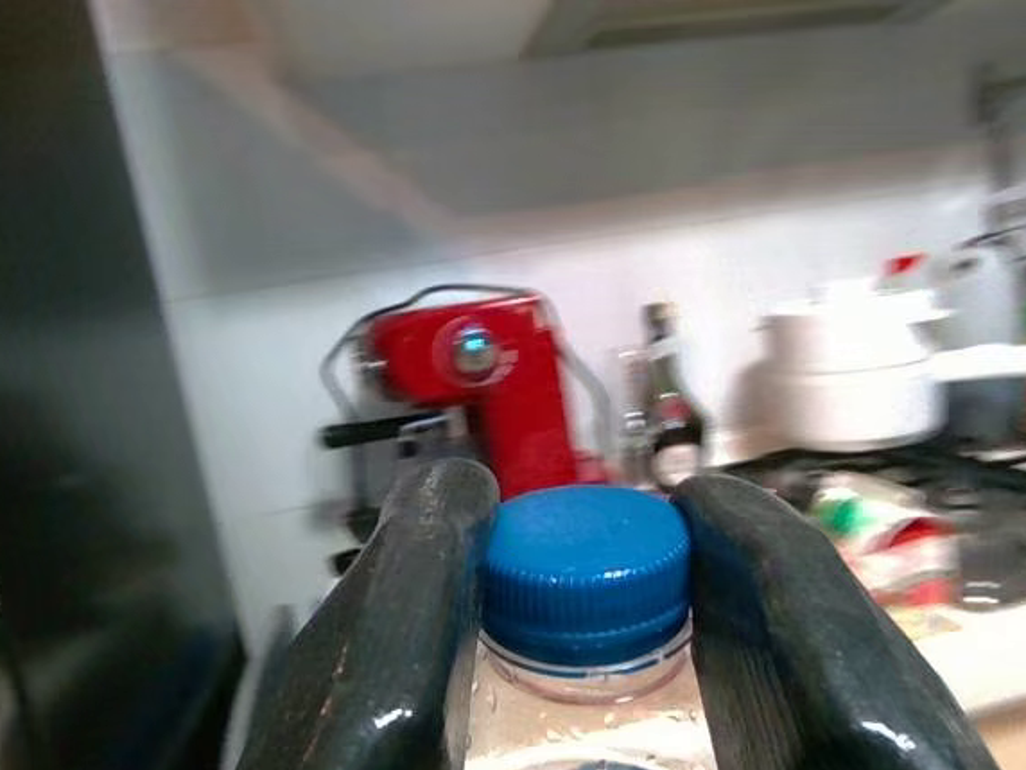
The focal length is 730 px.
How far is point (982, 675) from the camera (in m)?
0.456
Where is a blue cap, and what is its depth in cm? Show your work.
Location: (587, 560)
Opposite edges: (486, 573), (687, 579)
Span in pixels = √((687 - 486)² + (579 - 573)²) = 201 px
True span ≈ 2.4 cm
Distance from the camera = focal length × true span / span in pixels = 730 × 2.4 / 201 = 8.7 cm
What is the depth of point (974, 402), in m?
0.872
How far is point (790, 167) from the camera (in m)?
0.956
